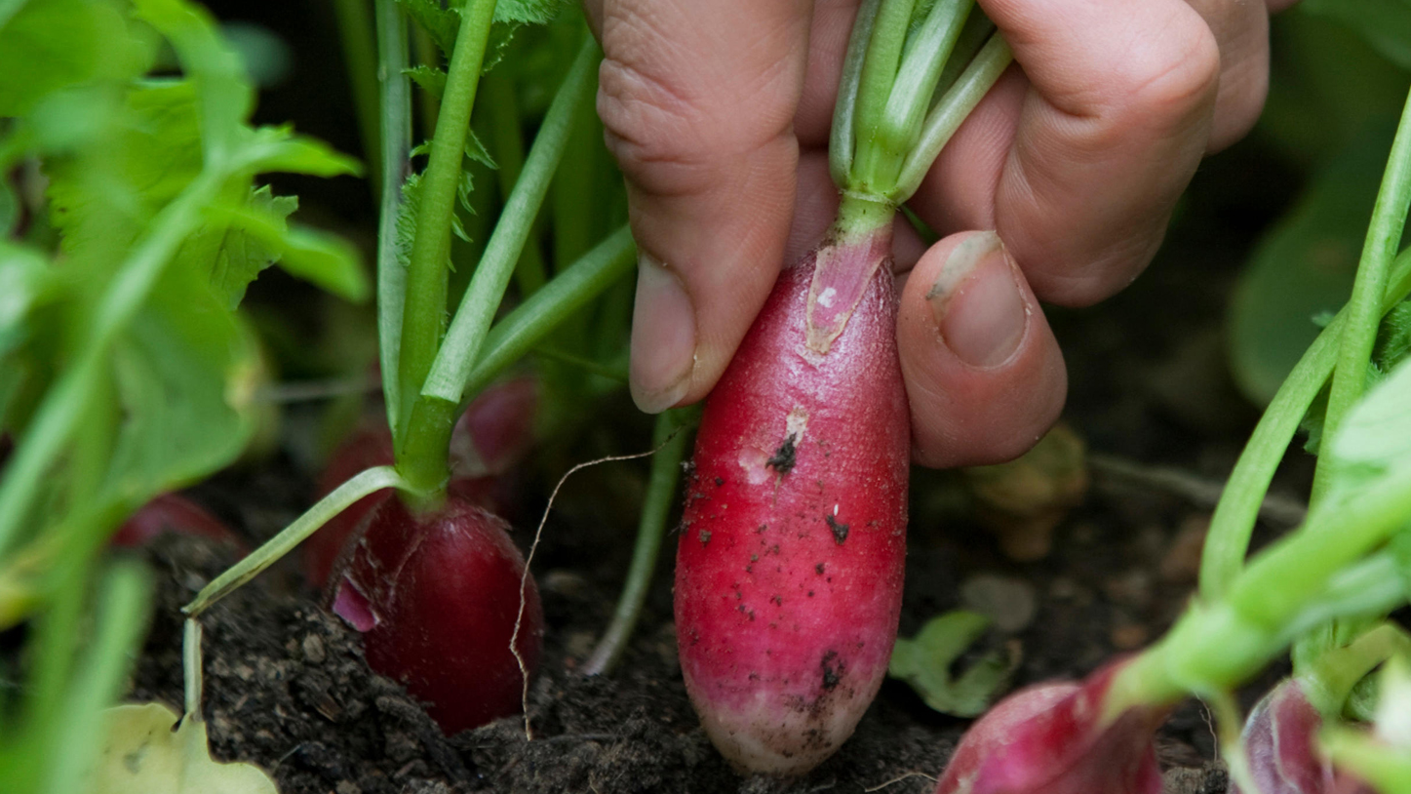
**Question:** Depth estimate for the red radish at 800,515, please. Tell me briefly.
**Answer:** Somewhere near 25.6 centimeters.

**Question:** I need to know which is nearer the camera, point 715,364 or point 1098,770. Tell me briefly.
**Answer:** Point 1098,770 is nearer.

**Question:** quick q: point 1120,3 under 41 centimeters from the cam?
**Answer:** yes

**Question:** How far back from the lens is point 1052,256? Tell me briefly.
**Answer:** Close to 27.3 centimeters.

